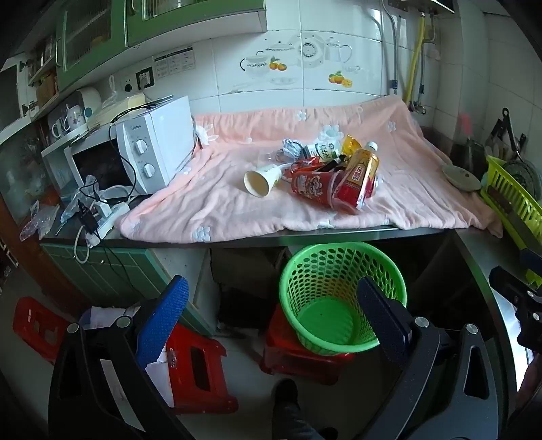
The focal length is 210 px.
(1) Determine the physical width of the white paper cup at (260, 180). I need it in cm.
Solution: 6.8 centimetres
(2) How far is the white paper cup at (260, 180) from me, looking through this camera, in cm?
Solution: 51.0 centimetres
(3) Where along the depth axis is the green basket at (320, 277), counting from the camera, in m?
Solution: 0.540 metres
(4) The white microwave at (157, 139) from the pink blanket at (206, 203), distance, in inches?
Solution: 9.0 inches
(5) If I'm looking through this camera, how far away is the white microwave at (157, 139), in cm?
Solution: 46.7 centimetres
